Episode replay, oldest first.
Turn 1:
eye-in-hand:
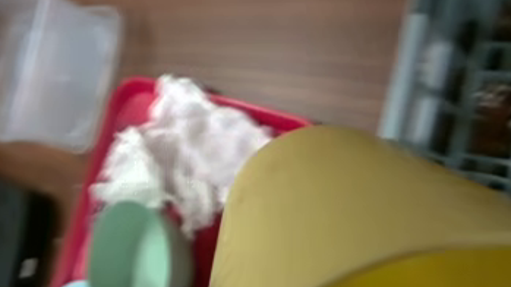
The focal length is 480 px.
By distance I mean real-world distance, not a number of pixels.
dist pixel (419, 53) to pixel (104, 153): 16 inches.
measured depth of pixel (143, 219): 18 inches.
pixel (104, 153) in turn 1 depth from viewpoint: 21 inches.
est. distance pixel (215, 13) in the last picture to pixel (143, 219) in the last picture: 9 inches.
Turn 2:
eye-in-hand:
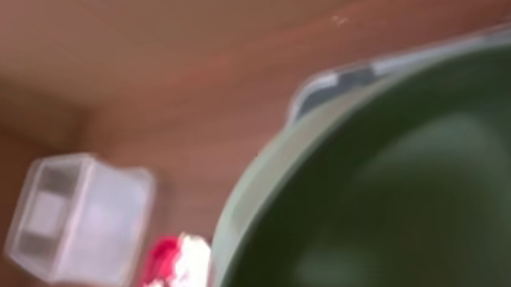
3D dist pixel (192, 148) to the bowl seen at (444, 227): 20 inches.
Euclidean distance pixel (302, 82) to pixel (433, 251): 15 inches.
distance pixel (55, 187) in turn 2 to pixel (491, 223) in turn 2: 34 inches.
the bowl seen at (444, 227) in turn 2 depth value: 5 inches.
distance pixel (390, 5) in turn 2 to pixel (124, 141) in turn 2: 21 inches.
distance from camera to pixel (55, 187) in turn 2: 35 inches.
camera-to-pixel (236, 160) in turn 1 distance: 16 inches.
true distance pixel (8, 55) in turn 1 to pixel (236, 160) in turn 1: 21 inches.
